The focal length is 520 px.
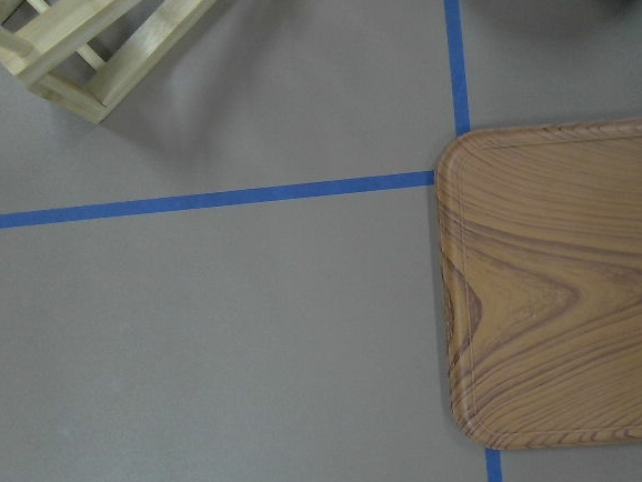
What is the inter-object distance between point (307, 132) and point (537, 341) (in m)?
0.209

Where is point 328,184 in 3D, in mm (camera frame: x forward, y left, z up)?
(360, -5, 39)

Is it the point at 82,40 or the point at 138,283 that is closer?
the point at 82,40

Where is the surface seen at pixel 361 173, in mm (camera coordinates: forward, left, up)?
(358, -28, 47)

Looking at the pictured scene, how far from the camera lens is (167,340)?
0.368m

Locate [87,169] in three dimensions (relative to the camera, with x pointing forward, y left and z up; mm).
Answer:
(373, 166, 51)

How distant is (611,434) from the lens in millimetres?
334

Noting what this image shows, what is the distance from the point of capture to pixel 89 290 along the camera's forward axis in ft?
1.222

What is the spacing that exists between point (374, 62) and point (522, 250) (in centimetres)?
16.2

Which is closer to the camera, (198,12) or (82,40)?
(82,40)

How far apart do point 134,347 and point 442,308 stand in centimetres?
21.9

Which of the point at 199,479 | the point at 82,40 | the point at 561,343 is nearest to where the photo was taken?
the point at 82,40

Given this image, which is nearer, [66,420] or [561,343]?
[561,343]

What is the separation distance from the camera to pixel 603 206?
334 mm

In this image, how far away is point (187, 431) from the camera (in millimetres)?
367

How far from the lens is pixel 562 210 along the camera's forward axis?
336 millimetres

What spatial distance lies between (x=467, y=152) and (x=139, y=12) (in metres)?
0.248

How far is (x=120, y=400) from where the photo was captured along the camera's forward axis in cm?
37.1

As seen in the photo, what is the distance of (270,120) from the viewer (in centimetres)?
36.3

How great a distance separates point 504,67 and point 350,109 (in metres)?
0.109

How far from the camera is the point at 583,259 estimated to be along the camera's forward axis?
1.098 feet

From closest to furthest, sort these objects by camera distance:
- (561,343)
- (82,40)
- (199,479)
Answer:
(82,40) → (561,343) → (199,479)
